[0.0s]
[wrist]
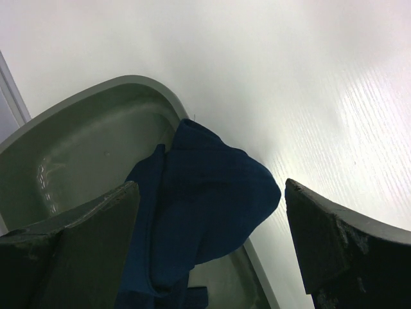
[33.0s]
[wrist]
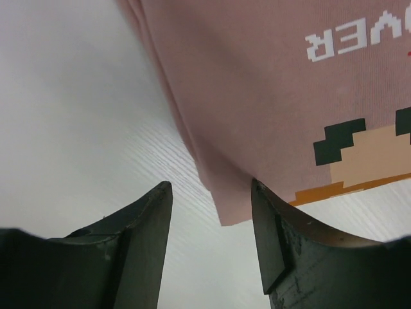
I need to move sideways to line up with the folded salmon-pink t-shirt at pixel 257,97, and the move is 2.6 cm to the right.
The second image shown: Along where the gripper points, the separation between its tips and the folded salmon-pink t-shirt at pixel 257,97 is 3.6 cm.
